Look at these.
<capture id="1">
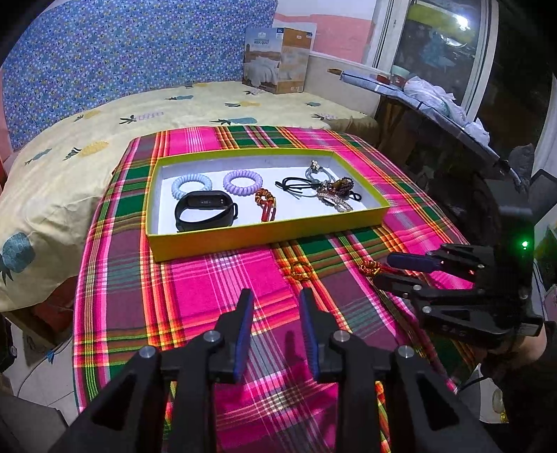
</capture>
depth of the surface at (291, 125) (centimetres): 75.5
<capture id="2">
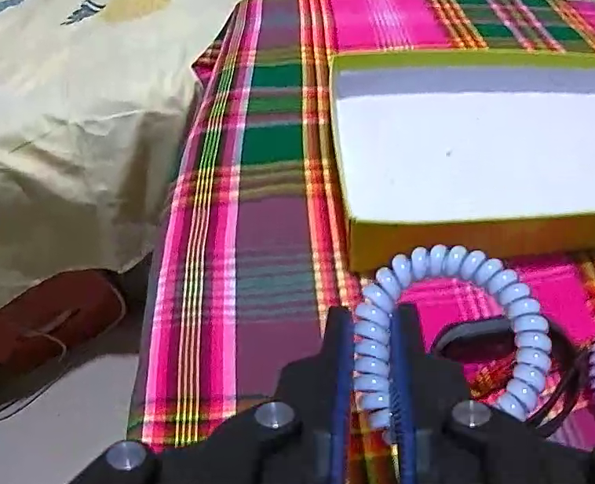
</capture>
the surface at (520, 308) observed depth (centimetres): 13.2
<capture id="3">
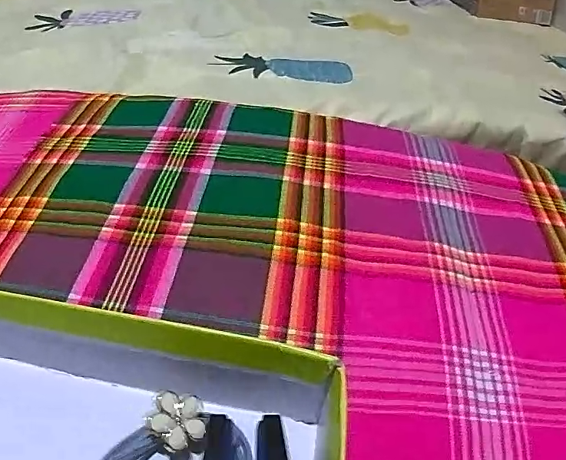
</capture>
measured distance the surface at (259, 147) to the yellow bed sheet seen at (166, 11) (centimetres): 63.5
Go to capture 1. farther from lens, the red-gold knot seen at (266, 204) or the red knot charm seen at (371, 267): red-gold knot
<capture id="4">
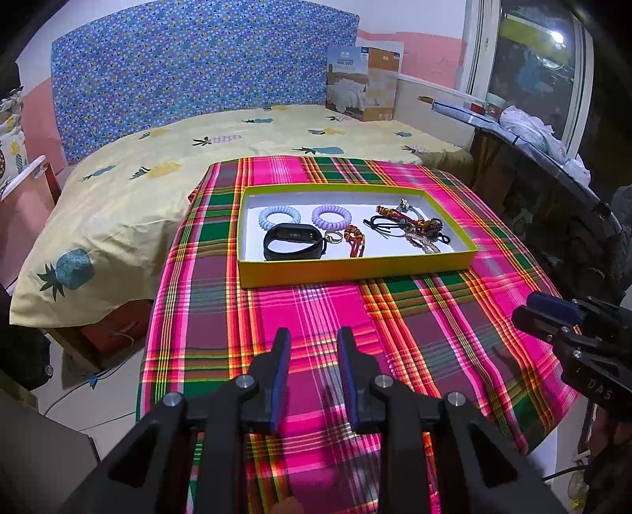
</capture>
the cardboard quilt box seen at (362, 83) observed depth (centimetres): 111.5
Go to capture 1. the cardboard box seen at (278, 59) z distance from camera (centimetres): 111.7
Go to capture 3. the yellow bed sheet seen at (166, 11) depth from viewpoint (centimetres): 75.9
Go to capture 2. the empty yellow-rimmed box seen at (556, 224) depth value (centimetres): 19.6
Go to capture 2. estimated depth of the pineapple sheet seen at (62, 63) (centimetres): 52.4
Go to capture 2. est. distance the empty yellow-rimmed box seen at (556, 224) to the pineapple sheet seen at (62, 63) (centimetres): 57.0
